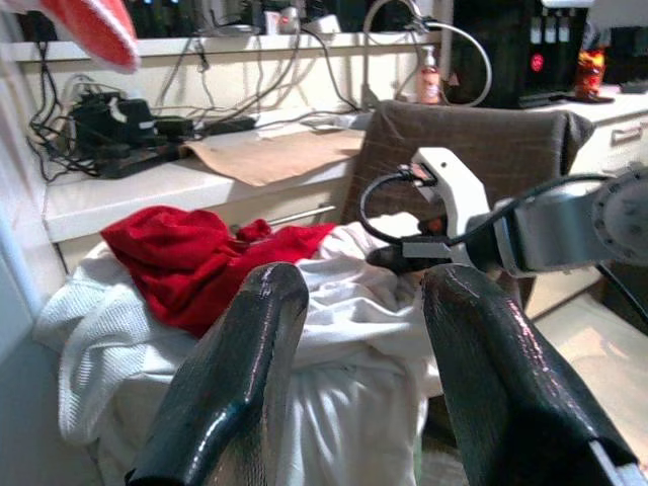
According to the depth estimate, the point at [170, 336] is 36 cm from the camera.
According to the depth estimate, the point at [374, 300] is 34 cm from the camera.
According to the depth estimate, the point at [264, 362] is 6 cm from the camera.
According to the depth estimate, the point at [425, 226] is 35 cm from the camera.
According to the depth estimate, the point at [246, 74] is 112 cm from the camera.
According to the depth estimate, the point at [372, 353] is 33 cm from the camera.
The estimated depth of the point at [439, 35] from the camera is 132 cm.
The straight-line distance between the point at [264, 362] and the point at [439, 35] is 149 cm.
